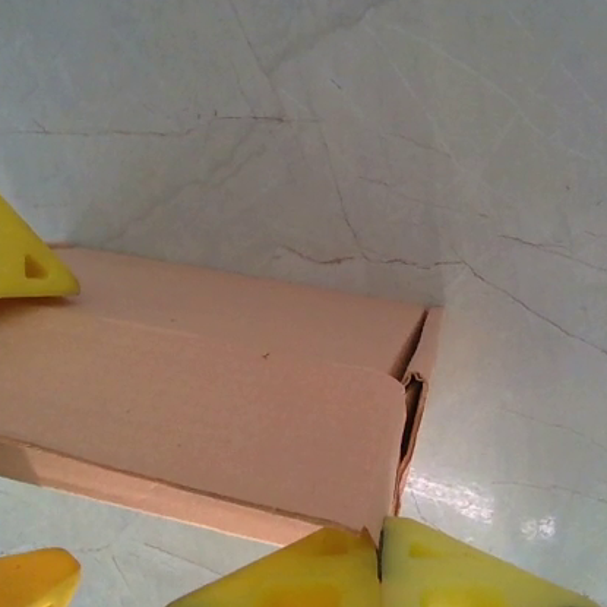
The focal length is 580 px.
Please report the left/right offset of the box at (240, 405) from the gripper.
Maybe 2.4 cm to the left.

How far above or below the gripper's pointing line does the box at (240, 405) sit in the in-hand camera?
Approximately 1.7 cm up.

What's the remaining forward stroke to the box at (240, 405)?
1.7 cm or so.

